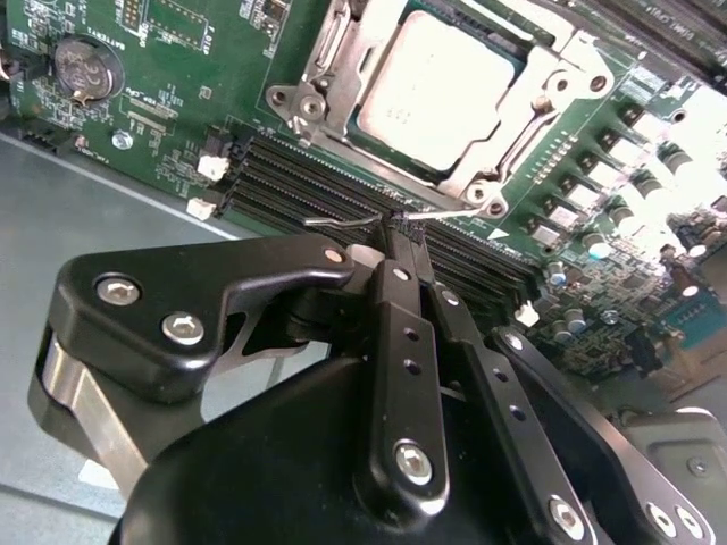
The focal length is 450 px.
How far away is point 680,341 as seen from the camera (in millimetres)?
202

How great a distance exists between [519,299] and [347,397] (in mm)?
138

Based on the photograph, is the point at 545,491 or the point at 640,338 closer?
the point at 545,491

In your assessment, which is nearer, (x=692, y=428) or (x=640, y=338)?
(x=692, y=428)

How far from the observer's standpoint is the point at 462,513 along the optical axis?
6.6 centimetres

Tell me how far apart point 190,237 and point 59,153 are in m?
0.062

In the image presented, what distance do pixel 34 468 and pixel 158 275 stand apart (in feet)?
0.245

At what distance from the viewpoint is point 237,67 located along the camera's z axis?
6.23 inches

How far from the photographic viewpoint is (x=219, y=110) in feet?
0.554

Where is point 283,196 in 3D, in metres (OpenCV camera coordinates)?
(-0.033, -0.030, 0.187)

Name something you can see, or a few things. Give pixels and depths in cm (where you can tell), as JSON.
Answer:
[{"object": "silver cpu cover", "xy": [331, 52], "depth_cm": 14.5}, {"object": "thin wire locking lever", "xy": [344, 223]}, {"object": "coin battery", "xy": [84, 69], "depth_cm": 15.8}]

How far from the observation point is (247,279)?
0.090 meters

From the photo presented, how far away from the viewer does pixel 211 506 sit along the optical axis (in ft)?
0.172

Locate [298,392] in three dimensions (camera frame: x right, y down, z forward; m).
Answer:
(-0.011, 0.021, 0.075)

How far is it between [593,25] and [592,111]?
0.092 feet

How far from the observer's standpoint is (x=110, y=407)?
0.216 feet

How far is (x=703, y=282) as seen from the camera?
0.183 m

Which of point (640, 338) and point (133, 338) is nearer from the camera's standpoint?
point (133, 338)
